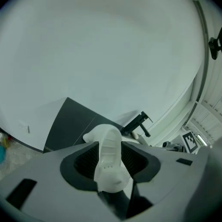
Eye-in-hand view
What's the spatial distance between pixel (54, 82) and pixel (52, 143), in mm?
Just about 211 mm.

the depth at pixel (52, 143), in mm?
100 mm or so.

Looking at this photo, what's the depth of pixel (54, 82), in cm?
The camera is 18.5 cm from pixel (54, 82).

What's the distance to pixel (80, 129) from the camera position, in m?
Depth: 0.183 m.

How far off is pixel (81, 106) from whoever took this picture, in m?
That's 0.264 m.

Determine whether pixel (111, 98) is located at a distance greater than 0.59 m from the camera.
no

